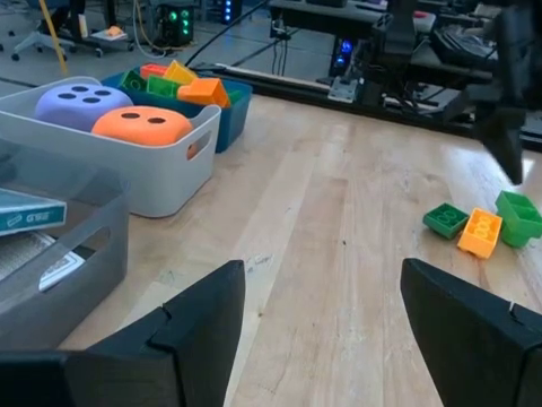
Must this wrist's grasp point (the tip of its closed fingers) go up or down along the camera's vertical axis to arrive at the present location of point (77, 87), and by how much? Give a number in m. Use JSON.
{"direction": "up", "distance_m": 0.149}

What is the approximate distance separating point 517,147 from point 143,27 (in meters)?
3.198

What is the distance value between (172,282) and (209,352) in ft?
0.825

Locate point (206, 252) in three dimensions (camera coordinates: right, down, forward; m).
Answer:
(-0.061, 0.046, 0.347)

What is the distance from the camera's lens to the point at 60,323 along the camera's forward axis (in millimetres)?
247

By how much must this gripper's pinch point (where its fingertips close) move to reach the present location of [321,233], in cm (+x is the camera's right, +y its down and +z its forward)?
(3.9, 1.2, 27.9)

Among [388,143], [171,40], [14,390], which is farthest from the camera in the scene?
[171,40]

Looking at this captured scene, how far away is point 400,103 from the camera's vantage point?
731 millimetres

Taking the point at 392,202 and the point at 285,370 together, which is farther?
the point at 392,202

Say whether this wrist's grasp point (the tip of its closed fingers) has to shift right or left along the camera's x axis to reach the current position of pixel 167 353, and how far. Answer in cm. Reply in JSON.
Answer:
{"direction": "left", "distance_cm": 3.1}

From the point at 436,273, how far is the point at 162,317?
0.065 metres

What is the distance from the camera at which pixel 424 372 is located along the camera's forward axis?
0.263m

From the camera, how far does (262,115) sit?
2.121ft

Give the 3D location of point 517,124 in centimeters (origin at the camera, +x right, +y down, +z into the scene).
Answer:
(25.8, -8.2, 36.8)

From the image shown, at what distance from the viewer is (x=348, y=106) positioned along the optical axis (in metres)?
0.711

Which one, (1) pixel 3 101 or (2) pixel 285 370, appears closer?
(2) pixel 285 370

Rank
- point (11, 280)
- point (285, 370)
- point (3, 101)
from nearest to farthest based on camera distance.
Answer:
point (11, 280), point (285, 370), point (3, 101)

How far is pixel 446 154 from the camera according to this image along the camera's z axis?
603 mm

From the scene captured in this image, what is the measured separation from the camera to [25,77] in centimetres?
234.7

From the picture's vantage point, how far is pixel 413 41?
0.643 metres

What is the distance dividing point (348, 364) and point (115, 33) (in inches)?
126.67

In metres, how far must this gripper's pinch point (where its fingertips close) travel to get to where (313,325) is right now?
0.197

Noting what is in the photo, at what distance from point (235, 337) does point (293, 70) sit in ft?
4.887

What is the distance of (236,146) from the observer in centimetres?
53.4

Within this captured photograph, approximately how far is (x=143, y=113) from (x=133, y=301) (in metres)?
0.188

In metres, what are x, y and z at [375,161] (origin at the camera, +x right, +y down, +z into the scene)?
(0.158, -0.064, 0.547)

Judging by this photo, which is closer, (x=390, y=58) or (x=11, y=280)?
(x=11, y=280)
